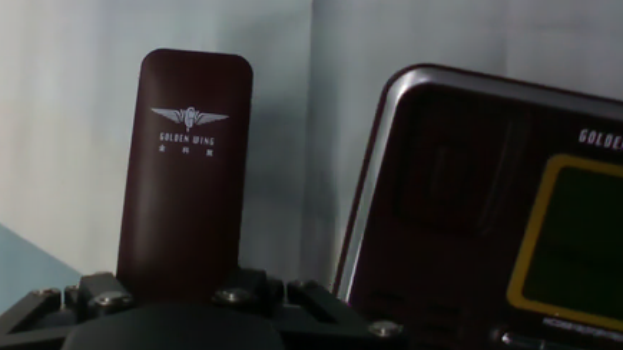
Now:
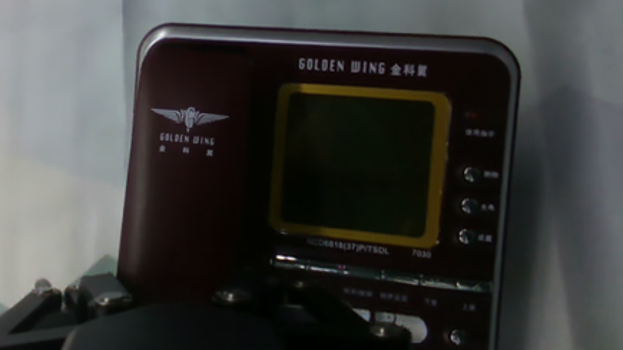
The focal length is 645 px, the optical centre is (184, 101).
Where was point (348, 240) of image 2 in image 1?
[589, 324]
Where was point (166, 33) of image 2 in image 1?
[427, 77]
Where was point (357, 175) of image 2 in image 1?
[614, 261]
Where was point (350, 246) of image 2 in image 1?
[589, 329]
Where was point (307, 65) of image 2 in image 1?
[588, 138]
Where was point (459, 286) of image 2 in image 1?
out of view
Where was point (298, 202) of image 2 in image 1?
[544, 281]
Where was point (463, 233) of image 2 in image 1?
out of view
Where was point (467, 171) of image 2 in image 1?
out of view
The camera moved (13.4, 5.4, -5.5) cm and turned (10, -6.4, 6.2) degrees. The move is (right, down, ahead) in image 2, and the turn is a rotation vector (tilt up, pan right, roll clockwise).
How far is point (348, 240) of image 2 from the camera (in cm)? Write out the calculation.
In image 1: (589, 324)
Lens distortion: small
Corrected for the turn = (589, 324) rotated by (-10, 6.4, -6.2) degrees = (769, 428)
Shift in x = 769 - 348 = 421 px
Pixels from centre = 769 - 184 = 585 px
Depth = (focal length * move right - pixels from centre * move ahead) / shift = (645 * 13.4 - 585 * (-5.5)) / 421 = (8643 - (-3217.5)) / 421 = 11860.5 / 421 = 28.2 cm
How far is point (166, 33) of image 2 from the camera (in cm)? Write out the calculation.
In image 1: (427, 77)
Lens distortion: small
Corrected for the turn = (427, 77) rotated by (-10, 6.4, -6.2) degrees = (517, 160)
Shift in x = 517 - 166 = 351 px
Pixels from centre = 517 - 184 = 333 px
Depth = (focal length * move right - pixels from centre * move ahead) / shift = (645 * 13.4 - 333 * (-5.5)) / 351 = (8643 - (-1831.5)) / 351 = 10474.5 / 351 = 29.8 cm
